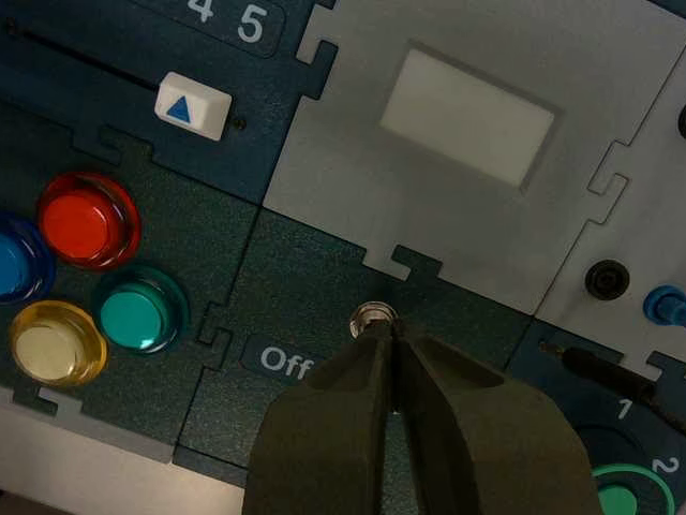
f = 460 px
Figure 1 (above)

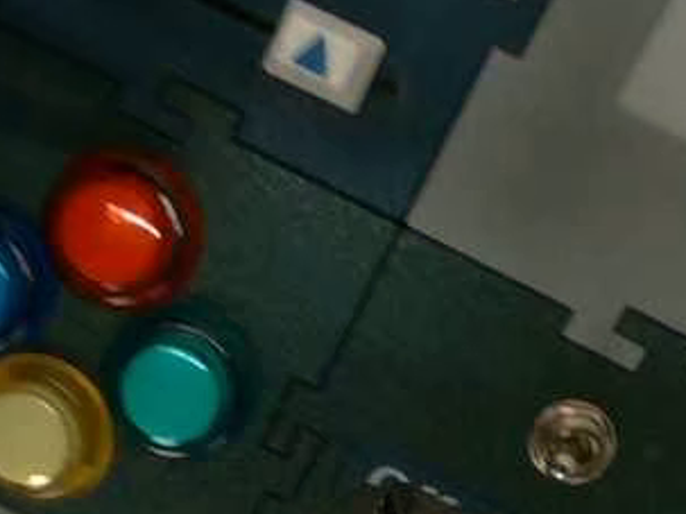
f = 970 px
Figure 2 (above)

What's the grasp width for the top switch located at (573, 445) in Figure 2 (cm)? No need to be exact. 2
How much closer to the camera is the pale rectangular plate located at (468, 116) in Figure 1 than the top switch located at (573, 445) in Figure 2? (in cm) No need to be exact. 5
